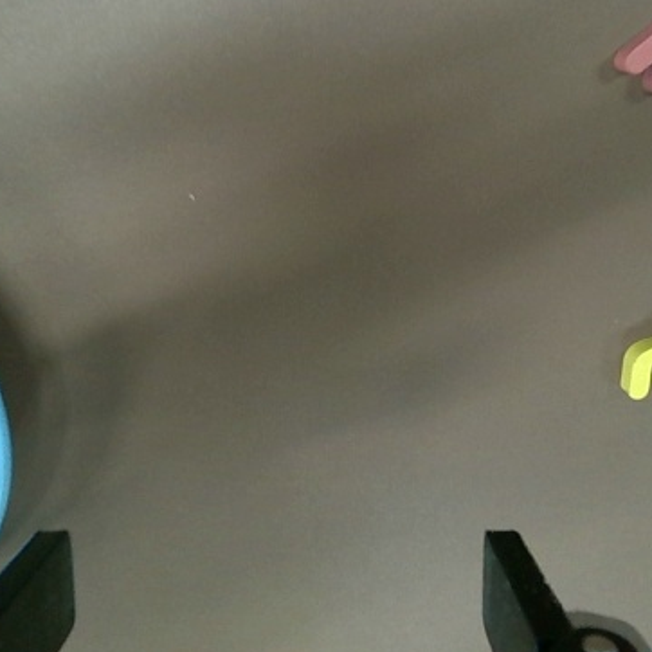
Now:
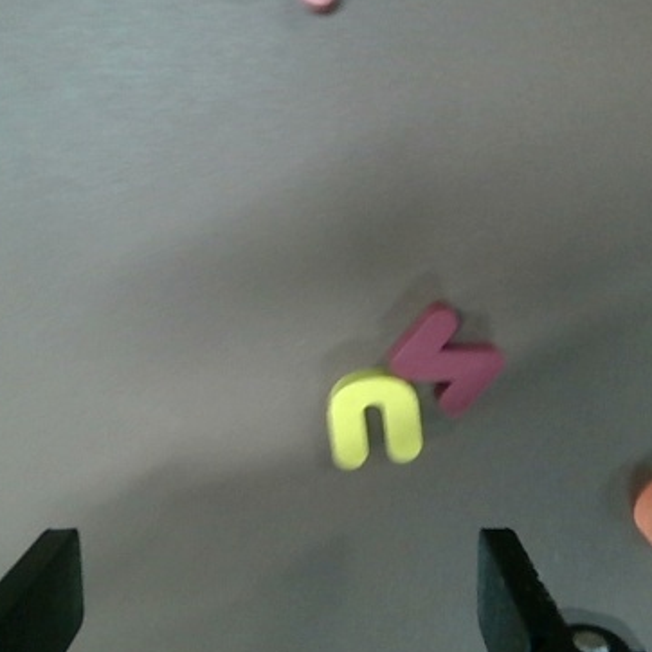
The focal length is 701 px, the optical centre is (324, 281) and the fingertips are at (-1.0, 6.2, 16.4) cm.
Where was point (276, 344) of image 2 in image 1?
[602, 322]
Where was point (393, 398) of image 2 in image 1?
out of view
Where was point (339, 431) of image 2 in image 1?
[634, 376]
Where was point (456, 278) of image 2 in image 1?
out of view
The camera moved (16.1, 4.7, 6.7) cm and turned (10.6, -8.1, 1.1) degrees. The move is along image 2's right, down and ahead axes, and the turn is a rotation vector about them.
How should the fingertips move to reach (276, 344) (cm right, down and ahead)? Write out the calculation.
Match in image 1: (602, 322)
Lens distortion: small
With the camera's turn undone = (602, 322) rotated by (-10.6, 8.1, -1.1) degrees = (737, 456)
Disparity in x = 737 - 276 = 461 px
Pixels from centre = 737 - 324 = 413 px
Depth = (focal length * move right - pixels from centre * move ahead) / disparity = (701 * 16.1 - 413 * 6.7) / 461 = (11286.1 - 2767.1) / 461 = 8519 / 461 = 18.5 cm
Right of the camera = (x - centre x) * depth / focal length = (276 - 324) * 18.5 / 701 = -1.3 cm
Down from the camera = (y - centre y) * depth / focal length = (344 - 281) * 18.5 / 701 = 1.7 cm
From the fingertips = (right, down, depth) - fingertips = (-1.3, 1.7, 18.5) - (-1.0, 6.2, 16.4) = (-0.3, -4.5, 2.1) cm
Would the fingertips close on that exact spot? no
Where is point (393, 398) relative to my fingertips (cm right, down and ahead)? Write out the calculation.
Match in image 1: out of view, so can't triangulate
Estimated depth ≈ 18.1 cm
Right of the camera = (x - centre x) * depth / focal length = (393 - 324) * 18.1 / 701 = 1.8 cm
Down from the camera = (y - centre y) * depth / focal length = (398 - 281) * 18.1 / 701 = 3.0 cm
From the fingertips = (right, down, depth) - fingertips = (1.8, 3.0, 18.1) - (-1.0, 6.2, 16.4) = (2.8, -3.2, 1.7) cm
Would the fingertips close on that exact spot? no
